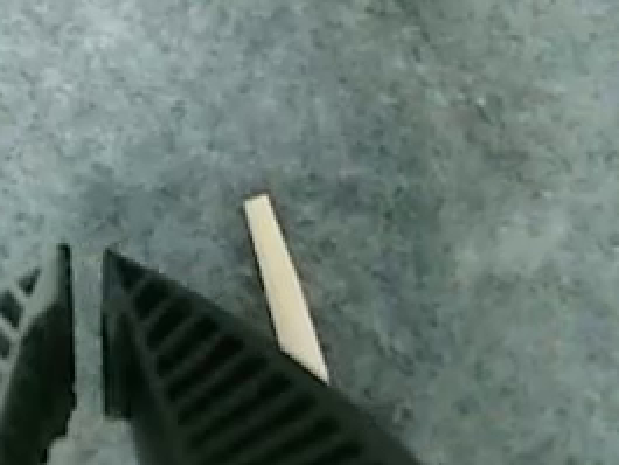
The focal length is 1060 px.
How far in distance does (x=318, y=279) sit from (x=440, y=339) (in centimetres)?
2.3

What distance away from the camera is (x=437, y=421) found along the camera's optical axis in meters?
0.186

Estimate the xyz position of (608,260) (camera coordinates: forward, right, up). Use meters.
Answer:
(0.188, 0.049, -0.004)

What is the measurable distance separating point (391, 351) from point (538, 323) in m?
0.025

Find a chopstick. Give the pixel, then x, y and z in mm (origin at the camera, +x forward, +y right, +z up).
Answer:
(283, 295), at (180, -4, -10)

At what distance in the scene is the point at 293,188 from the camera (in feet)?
0.591

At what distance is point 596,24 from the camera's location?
18.5 cm

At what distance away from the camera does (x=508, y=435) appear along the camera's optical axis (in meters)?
0.188

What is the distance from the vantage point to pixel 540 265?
187 mm

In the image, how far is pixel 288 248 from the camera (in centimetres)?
18.0

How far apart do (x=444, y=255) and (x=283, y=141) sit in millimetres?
33

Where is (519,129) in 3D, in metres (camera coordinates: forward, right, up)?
(0.185, 0.035, 0.018)

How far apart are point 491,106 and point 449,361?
4.3cm

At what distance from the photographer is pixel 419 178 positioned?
0.601ft

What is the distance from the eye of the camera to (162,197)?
17.7 centimetres
